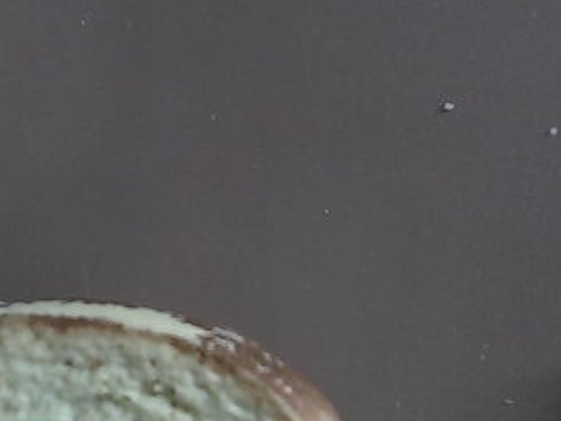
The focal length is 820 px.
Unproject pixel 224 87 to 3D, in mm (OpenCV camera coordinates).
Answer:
(-20, -44, 297)

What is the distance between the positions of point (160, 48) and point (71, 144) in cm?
5.0

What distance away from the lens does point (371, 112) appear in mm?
282

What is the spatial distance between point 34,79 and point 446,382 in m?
0.191

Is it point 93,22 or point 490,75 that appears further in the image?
point 93,22

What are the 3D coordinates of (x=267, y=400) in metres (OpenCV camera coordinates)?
(-0.003, 0.036, 0.157)

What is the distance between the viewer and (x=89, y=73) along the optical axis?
12.28 inches

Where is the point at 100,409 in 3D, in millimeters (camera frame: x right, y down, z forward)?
(-36, 40, 163)

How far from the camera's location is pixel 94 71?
0.312 m

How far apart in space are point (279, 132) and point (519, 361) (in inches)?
4.25

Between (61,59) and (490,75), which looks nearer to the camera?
(490,75)

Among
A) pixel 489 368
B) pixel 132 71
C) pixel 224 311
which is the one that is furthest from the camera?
pixel 132 71

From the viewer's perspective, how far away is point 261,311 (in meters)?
0.282

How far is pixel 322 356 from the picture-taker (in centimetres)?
27.5

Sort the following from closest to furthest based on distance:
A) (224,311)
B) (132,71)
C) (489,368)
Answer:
(489,368)
(224,311)
(132,71)

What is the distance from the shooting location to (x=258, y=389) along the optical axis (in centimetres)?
15.8

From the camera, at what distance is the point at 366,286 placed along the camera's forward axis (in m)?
0.274

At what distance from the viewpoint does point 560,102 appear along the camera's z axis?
0.268 m

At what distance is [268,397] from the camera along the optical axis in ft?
0.516

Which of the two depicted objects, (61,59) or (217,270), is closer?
(217,270)

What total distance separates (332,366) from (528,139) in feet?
0.314

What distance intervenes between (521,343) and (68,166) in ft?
0.564

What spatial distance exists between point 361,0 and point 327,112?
0.041 m
